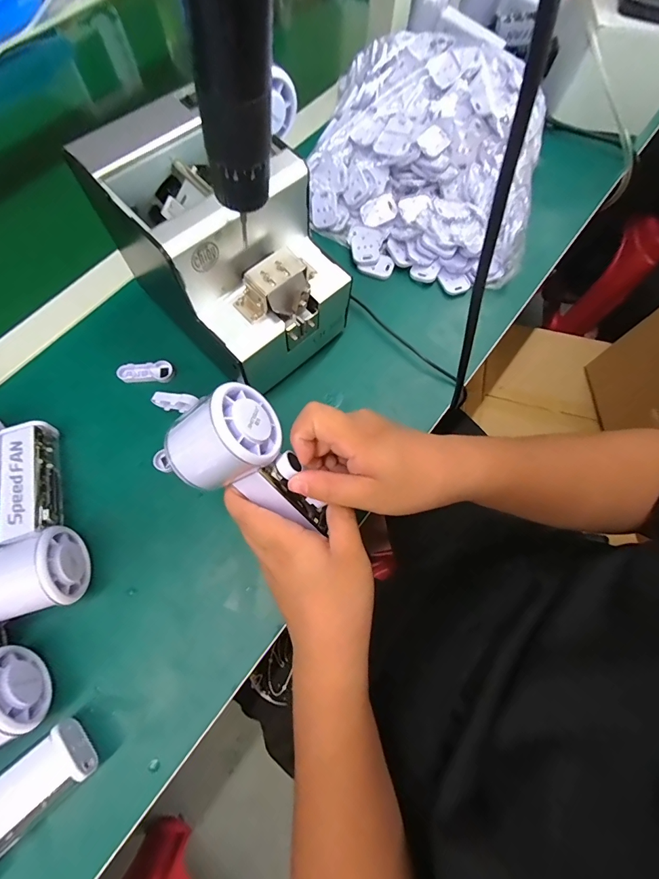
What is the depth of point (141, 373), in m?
0.368
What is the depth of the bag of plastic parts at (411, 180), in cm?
43.1
